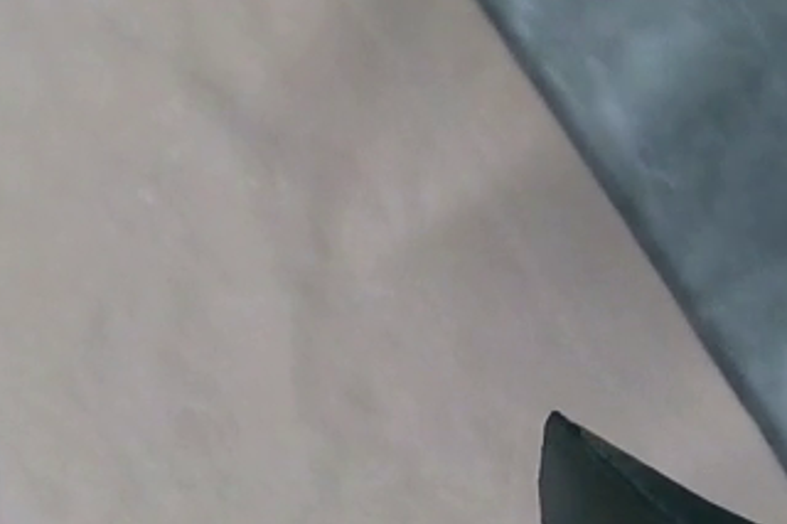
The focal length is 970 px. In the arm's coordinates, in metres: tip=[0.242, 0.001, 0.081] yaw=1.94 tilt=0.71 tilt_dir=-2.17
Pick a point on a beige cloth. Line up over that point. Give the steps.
Beige cloth: at (20, 79)
Where the gripper would land: (425, 311)
Gap right in the image: about -0.107 m
Gap up in the image: about 0.047 m
Image right, in the arm's axes = (cos(yaw), sin(yaw)) = (cos(1.94), sin(1.94)) = (-0.361, 0.933)
Image up, in the arm's axes = (-sin(yaw), cos(yaw)) = (-0.933, -0.361)
Move = gap right * image right + gap up * image up = -0.107 * (-0.361, 0.933) + 0.047 * (-0.933, -0.361) = (-0.005, -0.117) m
Goal = tip + move = (0.242, 0.001) + (-0.005, -0.117) = (0.237, -0.116) m
Length of the move = sqrt((-0.005)^2 + (-0.117)^2) = 0.117 m
Already lined up (within 0.02 m)? 0.117 >= 0.02, so no
